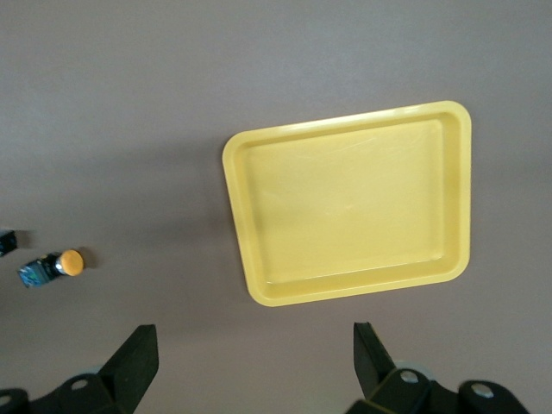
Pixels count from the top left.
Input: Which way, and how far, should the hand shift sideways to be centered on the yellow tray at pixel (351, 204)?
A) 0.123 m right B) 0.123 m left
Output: A) 0.123 m right
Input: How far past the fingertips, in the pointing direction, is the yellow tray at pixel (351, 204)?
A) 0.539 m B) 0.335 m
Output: B) 0.335 m
